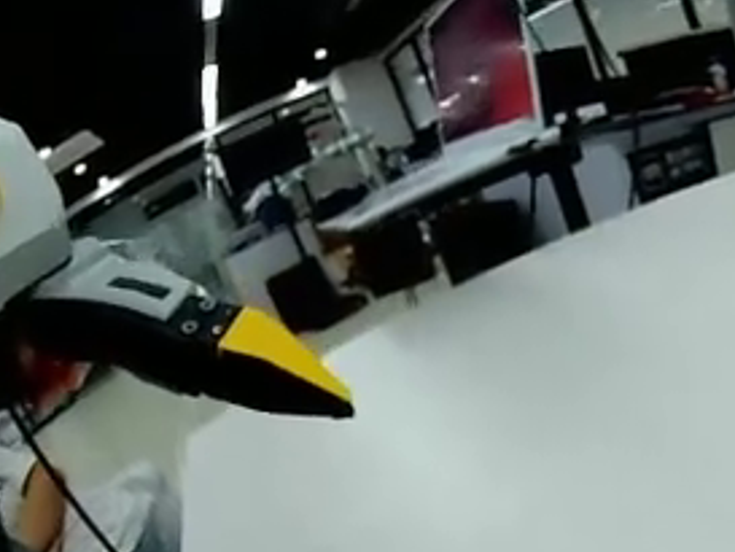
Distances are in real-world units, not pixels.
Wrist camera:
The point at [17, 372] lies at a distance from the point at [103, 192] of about 4.85 m.
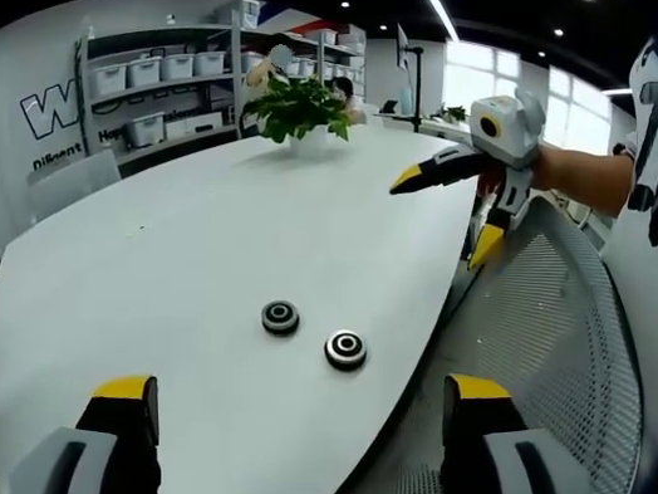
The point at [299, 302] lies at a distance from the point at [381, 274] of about 0.13 m.
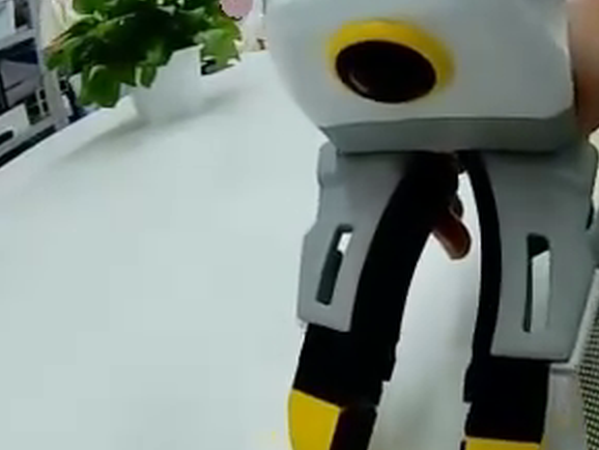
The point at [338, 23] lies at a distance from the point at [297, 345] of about 0.16 m.
